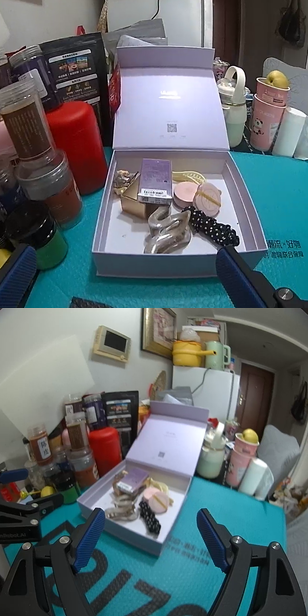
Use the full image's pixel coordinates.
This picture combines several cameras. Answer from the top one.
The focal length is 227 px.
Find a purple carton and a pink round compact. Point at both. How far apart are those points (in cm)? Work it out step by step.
Purple carton: at (156, 177), depth ~ 34.9 cm
Pink round compact: at (185, 194), depth ~ 36.4 cm
Gap in the image plane ~ 5.7 cm
Depth gap = 36.4 - 34.9 = 1.5 cm
Straight-line distance = sqrt(gap in the image plane**2 + depth gap**2) = sqrt(5.7**2 + 1.5**2) = 5.9 cm
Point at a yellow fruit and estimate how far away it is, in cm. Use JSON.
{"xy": [277, 79], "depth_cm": 37.8}
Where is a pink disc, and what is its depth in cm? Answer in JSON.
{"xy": [209, 203], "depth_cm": 34.2}
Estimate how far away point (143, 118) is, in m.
0.430
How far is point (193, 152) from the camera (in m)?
0.403
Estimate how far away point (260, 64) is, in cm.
230.4
